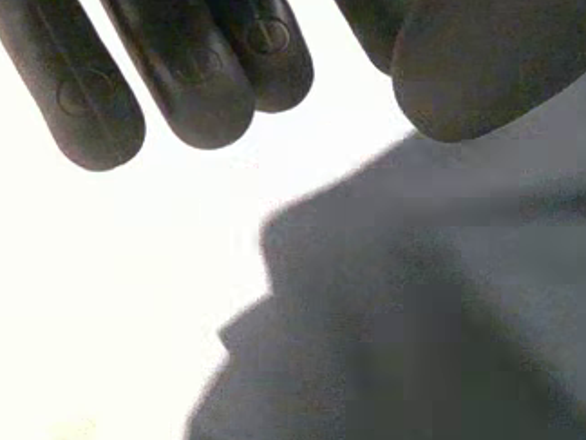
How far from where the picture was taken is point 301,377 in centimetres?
34.2

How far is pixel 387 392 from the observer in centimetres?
31.5

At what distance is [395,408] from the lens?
307 millimetres

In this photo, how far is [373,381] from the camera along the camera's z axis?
0.324 metres
